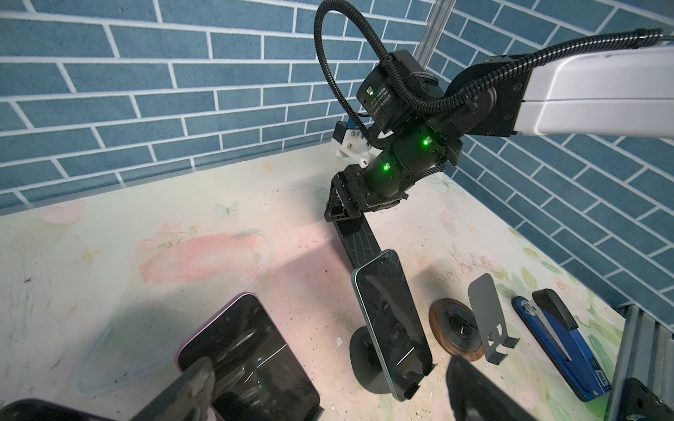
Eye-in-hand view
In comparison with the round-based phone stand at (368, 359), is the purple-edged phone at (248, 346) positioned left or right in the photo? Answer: left
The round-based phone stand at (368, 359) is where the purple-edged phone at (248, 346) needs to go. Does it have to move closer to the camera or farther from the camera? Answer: farther
